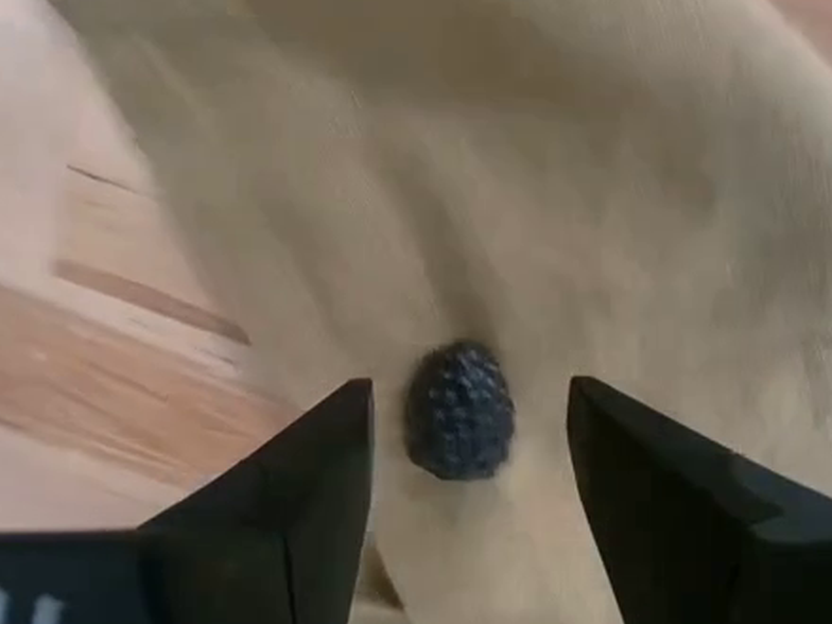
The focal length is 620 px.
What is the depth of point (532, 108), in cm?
10.7
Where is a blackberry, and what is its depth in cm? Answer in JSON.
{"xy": [460, 403], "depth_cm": 11.5}
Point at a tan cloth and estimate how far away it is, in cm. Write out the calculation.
Position in the image: (528, 154)
Opposite edges: (284, 387), (826, 70)
Apparent size = sqrt((826 - 284)^2 + (387 - 70)^2) = 628 px
Actual size ≈ 12.1 cm
Distance = focal length * actual size / apparent size = 620 * 12.1 / 628 = 11.9 cm
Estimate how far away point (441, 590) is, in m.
0.155
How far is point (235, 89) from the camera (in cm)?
11.0
